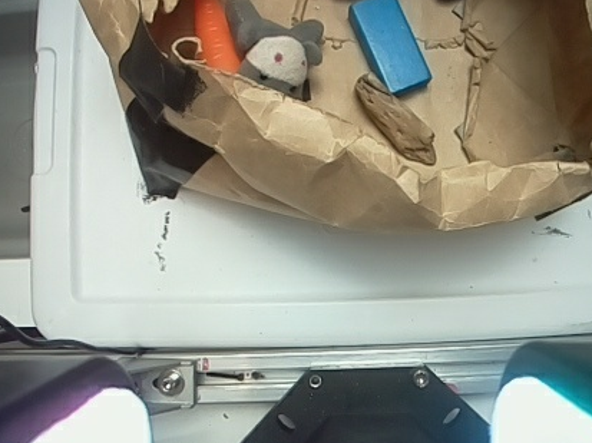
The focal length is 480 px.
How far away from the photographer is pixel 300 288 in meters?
0.289

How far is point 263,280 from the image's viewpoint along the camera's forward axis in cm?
29.1

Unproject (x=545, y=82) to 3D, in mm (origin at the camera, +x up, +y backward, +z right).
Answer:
(86, -285, 155)

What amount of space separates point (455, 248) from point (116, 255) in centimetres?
21.0

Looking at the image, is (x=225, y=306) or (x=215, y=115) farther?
(x=225, y=306)

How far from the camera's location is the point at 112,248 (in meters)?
0.298

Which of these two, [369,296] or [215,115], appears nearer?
[215,115]

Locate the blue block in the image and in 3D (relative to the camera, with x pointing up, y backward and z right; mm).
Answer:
[389,40], at (109, -282, 56)

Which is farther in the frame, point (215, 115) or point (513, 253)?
point (513, 253)

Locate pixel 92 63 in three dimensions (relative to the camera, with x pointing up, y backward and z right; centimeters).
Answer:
(10.4, -30.8, -13.4)

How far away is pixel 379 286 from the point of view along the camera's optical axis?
0.942ft

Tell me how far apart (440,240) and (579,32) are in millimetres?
153

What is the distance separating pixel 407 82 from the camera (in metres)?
0.281

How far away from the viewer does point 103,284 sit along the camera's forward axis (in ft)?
0.972

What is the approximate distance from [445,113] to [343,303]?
0.132m

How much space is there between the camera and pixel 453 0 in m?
0.295

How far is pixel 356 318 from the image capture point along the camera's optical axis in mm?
287

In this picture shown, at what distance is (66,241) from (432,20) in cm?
27.2
